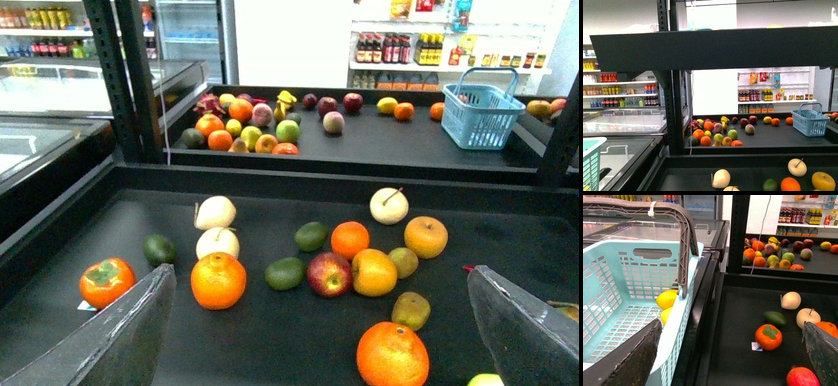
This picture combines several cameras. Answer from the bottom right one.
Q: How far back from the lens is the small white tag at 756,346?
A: Roughly 61.3 cm from the viewpoint.
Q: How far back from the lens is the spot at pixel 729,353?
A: Roughly 58.7 cm from the viewpoint.
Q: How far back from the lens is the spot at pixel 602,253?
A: Roughly 46.1 cm from the viewpoint.
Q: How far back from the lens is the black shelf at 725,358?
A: Roughly 57.1 cm from the viewpoint.
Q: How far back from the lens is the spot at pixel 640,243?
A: Roughly 46.5 cm from the viewpoint.
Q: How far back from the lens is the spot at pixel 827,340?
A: Roughly 8.0 cm from the viewpoint.
